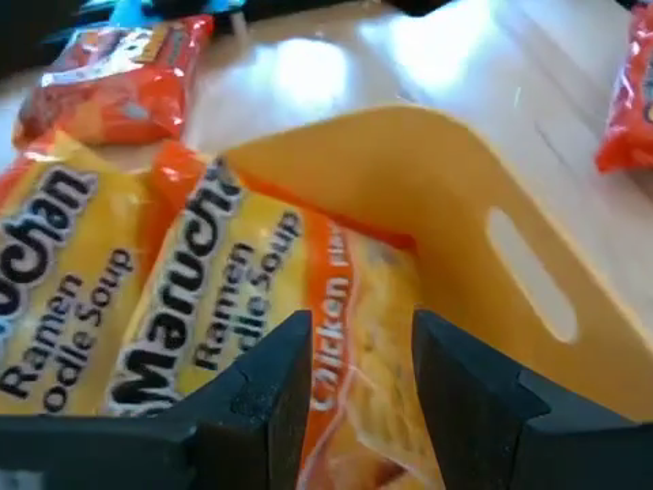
Q1. From the camera, how far is the point at 25,146?
A1. 305mm

Q2. I'd like the distance from the camera to the point at 101,287.
A2. 124mm

Q3. How far does the point at 199,22 lie from the point of view of this shot?
A3. 364mm

Q4. Check: the point at 596,198 nearer than 100mm to camera? Return a boolean.
A4. false

Q5. How far is the point at 25,146 located from the point at 101,287?
A5. 248mm

Q6. What distance separates the point at 56,347 from the camera?
A6. 110mm

